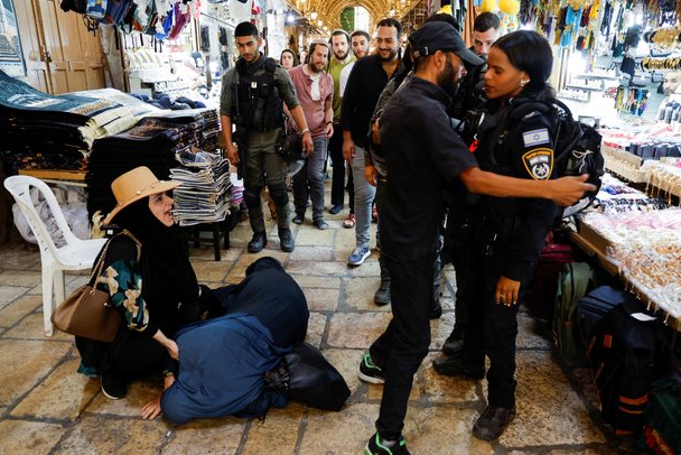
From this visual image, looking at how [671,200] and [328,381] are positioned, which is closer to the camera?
[328,381]

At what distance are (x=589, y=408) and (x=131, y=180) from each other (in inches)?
100

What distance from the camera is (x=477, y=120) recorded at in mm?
2279

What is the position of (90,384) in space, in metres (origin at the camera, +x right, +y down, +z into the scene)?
(-1.39, 0.87, 2.70)

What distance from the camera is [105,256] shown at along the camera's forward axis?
2.27 m

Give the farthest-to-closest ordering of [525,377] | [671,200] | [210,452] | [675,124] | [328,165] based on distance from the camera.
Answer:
1. [328,165]
2. [675,124]
3. [671,200]
4. [525,377]
5. [210,452]

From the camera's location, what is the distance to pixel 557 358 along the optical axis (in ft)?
9.62

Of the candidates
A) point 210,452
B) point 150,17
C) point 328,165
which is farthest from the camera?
point 328,165

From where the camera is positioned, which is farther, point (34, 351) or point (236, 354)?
point (34, 351)

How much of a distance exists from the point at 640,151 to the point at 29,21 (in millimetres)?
5570

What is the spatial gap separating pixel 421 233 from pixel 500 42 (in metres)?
0.84

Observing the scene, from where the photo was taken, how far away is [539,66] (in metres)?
1.91

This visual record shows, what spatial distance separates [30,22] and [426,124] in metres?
4.72

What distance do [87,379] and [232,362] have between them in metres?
0.97

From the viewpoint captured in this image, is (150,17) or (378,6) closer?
(150,17)

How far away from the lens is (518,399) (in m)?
2.57

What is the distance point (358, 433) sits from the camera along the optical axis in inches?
91.9

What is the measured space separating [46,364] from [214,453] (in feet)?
4.45

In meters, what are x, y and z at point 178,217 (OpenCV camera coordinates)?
(-1.39, -0.08, 4.21)

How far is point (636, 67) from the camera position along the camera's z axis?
4.51 meters

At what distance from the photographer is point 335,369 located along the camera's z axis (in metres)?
2.60

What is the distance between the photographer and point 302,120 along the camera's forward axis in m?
4.47

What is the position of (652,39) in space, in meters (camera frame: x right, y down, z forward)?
(2.55, -1.53, 3.95)
